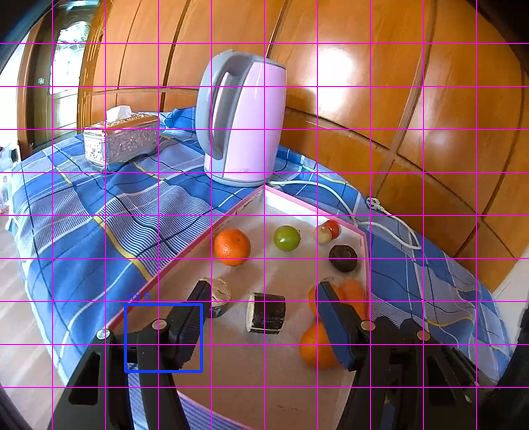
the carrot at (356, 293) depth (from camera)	19 centimeters.
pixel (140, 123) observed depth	34 centimeters.
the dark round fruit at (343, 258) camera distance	25 centimeters.
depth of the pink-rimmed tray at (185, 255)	18 centimeters.
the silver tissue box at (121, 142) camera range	31 centimeters.
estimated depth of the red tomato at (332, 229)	29 centimeters.
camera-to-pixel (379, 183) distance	46 centimeters.
